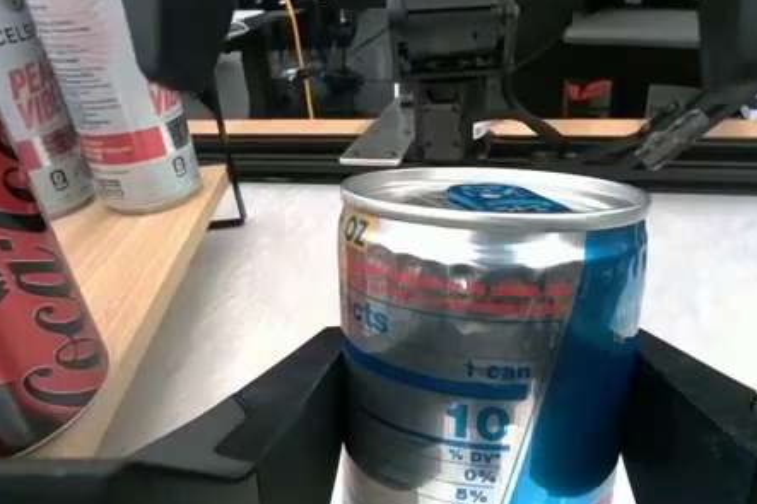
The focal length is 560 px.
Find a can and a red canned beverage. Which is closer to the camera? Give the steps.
Can: at (494, 255), depth ≈ 7.3 cm
Red canned beverage: at (129, 113), depth ≈ 28.6 cm
Compare the depths: 7.3 < 28.6
Closer: can
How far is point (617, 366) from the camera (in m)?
0.082
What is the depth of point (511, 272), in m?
0.073
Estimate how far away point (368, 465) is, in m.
0.088
